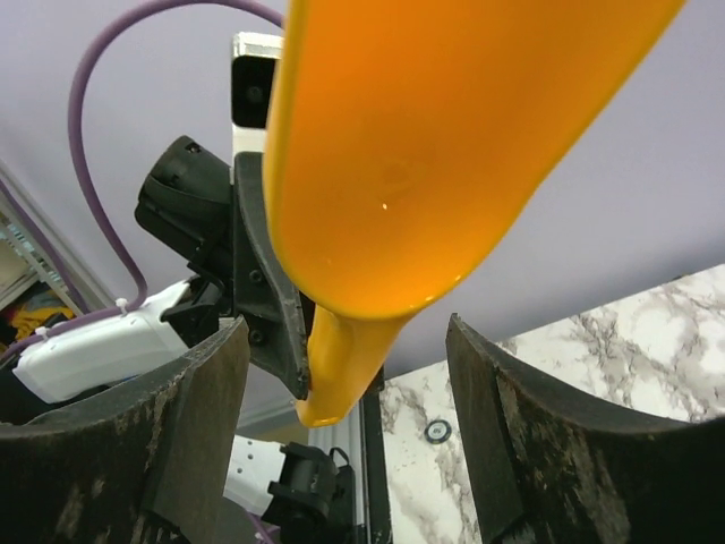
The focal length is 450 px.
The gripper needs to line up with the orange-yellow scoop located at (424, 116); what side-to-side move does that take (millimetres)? 17 millimetres to the right
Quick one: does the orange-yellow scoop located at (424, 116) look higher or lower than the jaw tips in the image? higher
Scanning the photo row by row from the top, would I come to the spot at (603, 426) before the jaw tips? no
